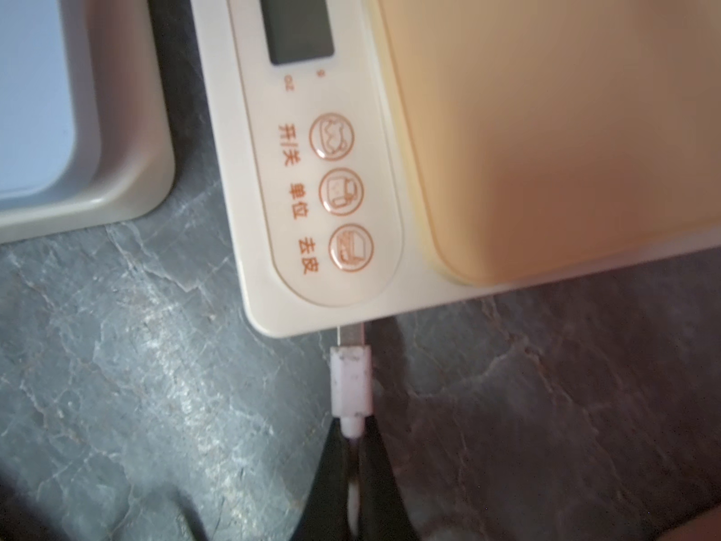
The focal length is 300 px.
**Question:** Find the distance between the point at (120, 342) and the camera. Tell me briefly.
**Answer:** The estimated depth of the point at (120, 342) from the camera is 9.8 centimeters.

**Question:** Under 22 centimeters from the camera, the point at (170, 366)?
**Answer:** yes

**Question:** How far into the scene is the point at (569, 445), counting from the camera? Tell me briefly.
**Answer:** The range from the camera to the point at (569, 445) is 11.1 centimeters.

**Question:** How far apart, point to point, are the point at (48, 289) and the point at (569, 445)? Tell me briefly.
**Answer:** The distance of the point at (48, 289) from the point at (569, 445) is about 18.5 centimeters.

**Question:** What's the z-distance of the point at (568, 457) from the camera? Tell me briefly.
**Answer:** Relative to the camera, the point at (568, 457) sits at a depth of 11.1 centimeters.

**Question:** I want to know how far the point at (515, 292) is from the camera. Tell me briefly.
**Answer:** In camera coordinates, the point at (515, 292) has a depth of 10.8 centimeters.

**Question:** What's the as-the-crow-flies distance from the point at (170, 366) to the point at (636, 434)? Tell me briefly.
**Answer:** The distance of the point at (170, 366) from the point at (636, 434) is about 16.3 centimeters.

